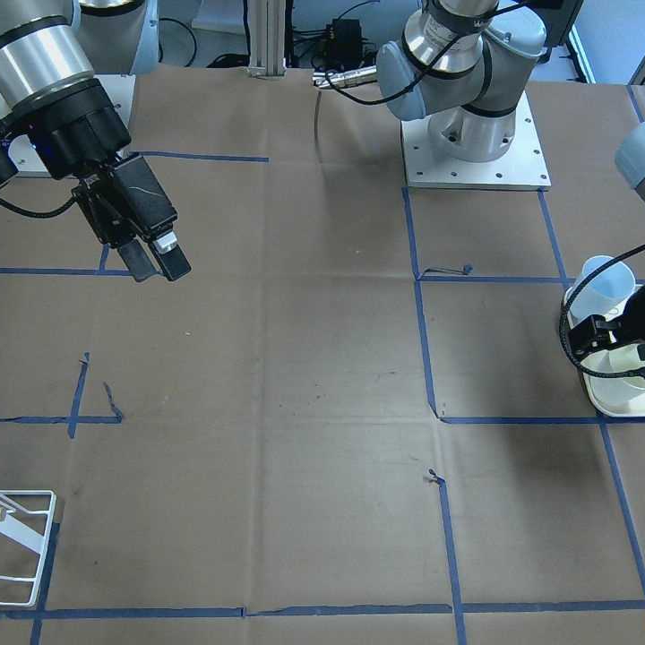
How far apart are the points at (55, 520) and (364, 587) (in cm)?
38.8
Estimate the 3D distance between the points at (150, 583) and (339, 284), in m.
0.498
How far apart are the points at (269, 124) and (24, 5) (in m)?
0.699
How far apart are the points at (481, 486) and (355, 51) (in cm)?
184.0
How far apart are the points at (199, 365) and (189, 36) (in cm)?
182.1
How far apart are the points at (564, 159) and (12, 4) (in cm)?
96.3
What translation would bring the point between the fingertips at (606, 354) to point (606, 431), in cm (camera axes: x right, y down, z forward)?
1.2, 10.8, 2.6
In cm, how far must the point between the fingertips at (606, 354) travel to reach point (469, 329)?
19.2
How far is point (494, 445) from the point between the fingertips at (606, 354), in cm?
19.5
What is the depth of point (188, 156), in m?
1.089
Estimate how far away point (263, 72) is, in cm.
117.0
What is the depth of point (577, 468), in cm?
83.9
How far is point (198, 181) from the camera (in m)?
1.053
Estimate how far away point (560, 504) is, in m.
0.813
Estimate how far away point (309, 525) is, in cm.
78.8
